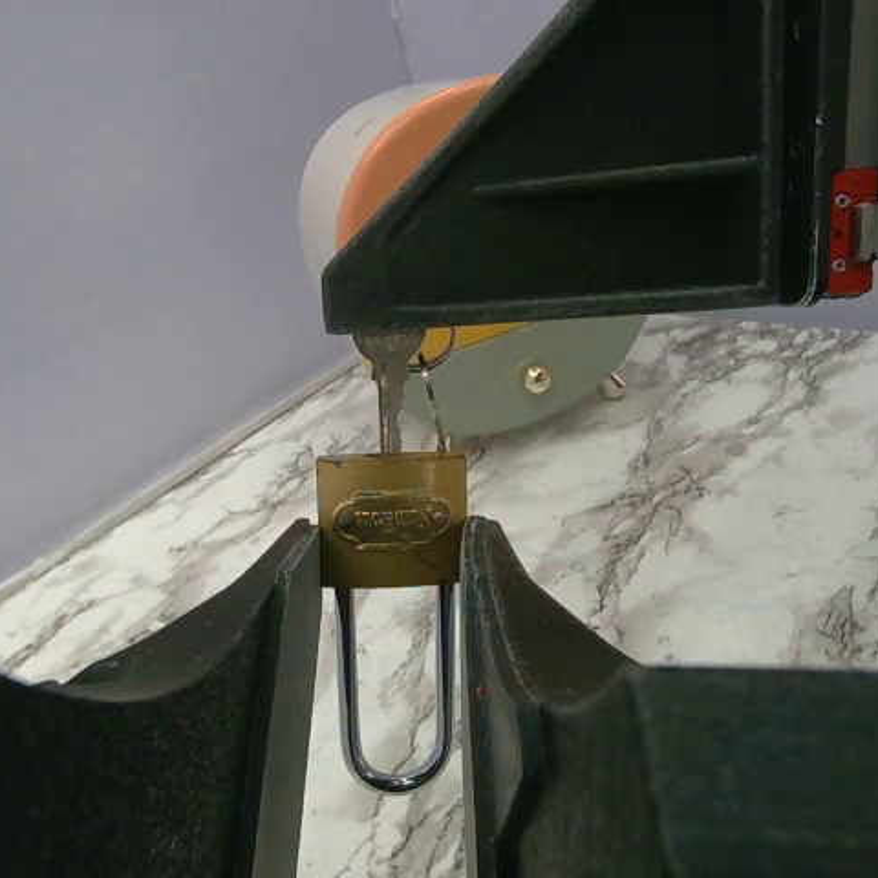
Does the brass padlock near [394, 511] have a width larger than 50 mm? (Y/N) N
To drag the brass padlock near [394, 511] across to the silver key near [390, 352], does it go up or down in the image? Up
